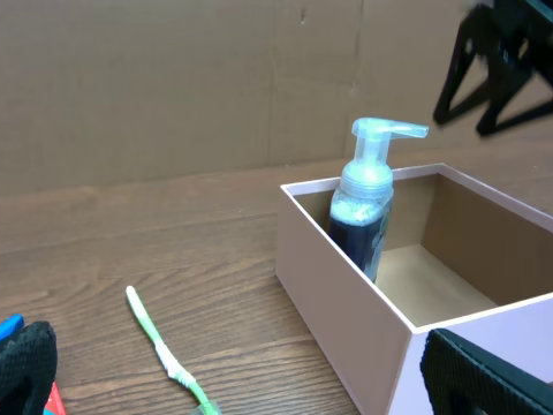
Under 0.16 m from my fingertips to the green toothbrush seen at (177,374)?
No.
